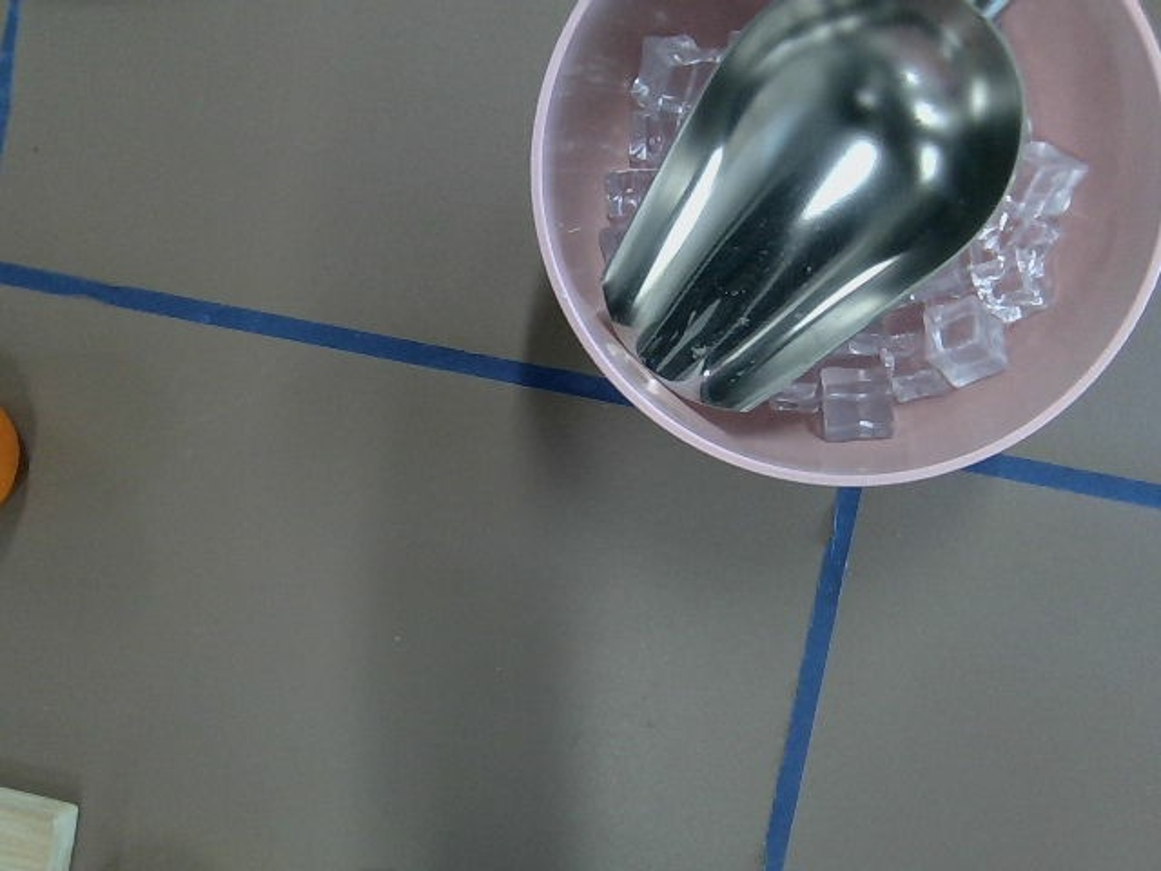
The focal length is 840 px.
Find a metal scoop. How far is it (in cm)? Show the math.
Pixel: (844, 153)
Opposite edges: (696, 107), (945, 260)
Span in pixels = sqrt((945 - 696)**2 + (260 - 107)**2) = 292 px
Actual span ~ 9.5 cm
Depth = focal length * actual span / span in pixels = 840 * 9.5 / 292 = 27.3 cm
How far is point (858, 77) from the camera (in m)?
0.270
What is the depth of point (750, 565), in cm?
36.2
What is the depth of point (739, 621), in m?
0.362
